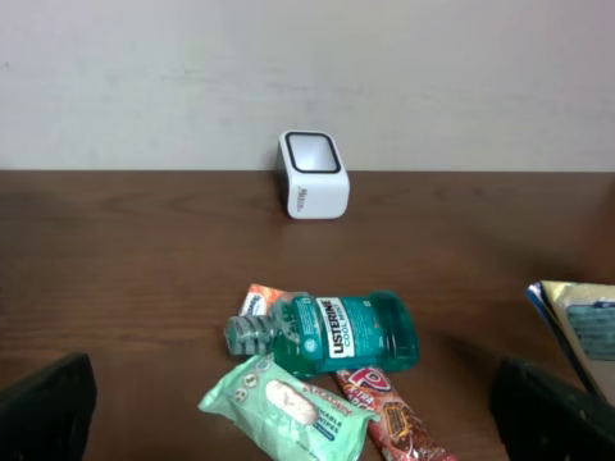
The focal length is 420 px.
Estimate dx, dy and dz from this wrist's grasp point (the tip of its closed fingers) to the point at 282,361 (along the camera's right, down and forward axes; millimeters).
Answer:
(-17, 79, 262)

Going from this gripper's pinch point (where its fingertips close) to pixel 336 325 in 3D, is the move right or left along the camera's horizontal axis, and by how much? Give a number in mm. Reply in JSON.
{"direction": "right", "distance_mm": 30}

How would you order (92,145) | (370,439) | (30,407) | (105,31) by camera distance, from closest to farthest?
(30,407), (370,439), (105,31), (92,145)

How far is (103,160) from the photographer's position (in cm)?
60.9

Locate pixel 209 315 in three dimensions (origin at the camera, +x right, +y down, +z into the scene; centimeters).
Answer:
(-9.9, 8.6, 41.5)

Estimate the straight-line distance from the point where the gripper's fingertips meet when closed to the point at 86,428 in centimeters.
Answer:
5.0

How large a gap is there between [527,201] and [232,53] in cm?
56.9

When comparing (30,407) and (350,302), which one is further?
(350,302)

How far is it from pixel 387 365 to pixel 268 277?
0.168m

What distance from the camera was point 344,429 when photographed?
1.032ft

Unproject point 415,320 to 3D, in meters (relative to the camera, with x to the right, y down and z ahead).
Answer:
(0.118, 0.099, 0.460)

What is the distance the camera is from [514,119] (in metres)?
0.786

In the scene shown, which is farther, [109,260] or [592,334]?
[109,260]

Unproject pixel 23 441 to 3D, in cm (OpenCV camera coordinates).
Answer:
(-5.2, 3.9, 7.4)

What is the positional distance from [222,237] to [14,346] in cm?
24.7

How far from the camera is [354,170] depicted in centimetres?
74.9

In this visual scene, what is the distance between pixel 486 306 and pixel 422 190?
0.928ft

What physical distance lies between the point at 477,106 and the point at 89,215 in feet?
2.138

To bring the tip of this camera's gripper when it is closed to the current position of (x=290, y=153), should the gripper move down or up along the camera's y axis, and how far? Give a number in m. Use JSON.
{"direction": "up", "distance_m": 0.143}

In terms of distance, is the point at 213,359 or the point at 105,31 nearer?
the point at 213,359

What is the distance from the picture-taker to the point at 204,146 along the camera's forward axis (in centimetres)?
64.2

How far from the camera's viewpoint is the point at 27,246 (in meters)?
0.449

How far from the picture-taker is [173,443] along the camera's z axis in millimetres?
305

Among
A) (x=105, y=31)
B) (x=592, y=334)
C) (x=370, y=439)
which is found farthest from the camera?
(x=105, y=31)

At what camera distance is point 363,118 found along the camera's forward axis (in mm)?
694

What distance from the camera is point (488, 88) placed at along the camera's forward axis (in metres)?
0.731

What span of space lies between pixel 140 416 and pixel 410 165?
61.7 cm
